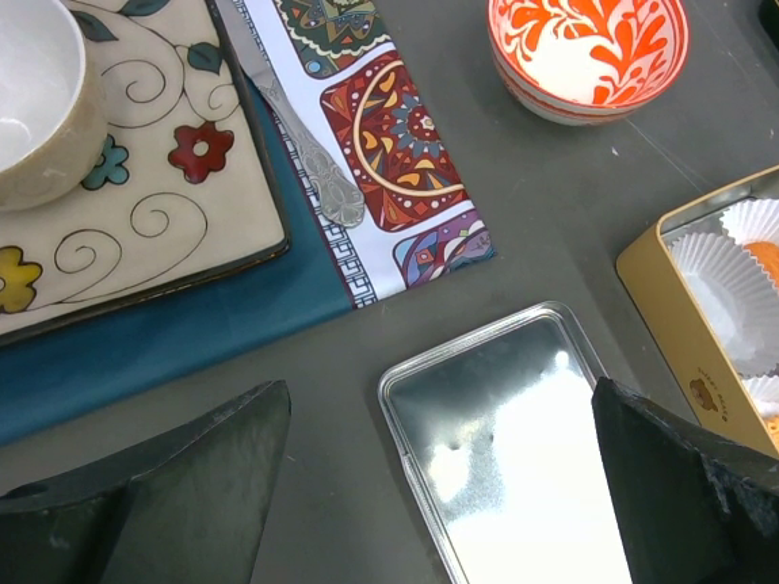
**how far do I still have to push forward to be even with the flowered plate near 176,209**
~15.3 centimetres

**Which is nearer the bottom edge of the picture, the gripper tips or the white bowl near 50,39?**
the gripper tips

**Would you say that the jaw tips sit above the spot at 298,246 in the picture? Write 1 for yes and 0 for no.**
0

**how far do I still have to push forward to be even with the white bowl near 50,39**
~19.9 centimetres

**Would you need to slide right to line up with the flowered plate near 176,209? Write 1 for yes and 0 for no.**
0

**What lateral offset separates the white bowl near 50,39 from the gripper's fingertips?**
left: 19.8 centimetres

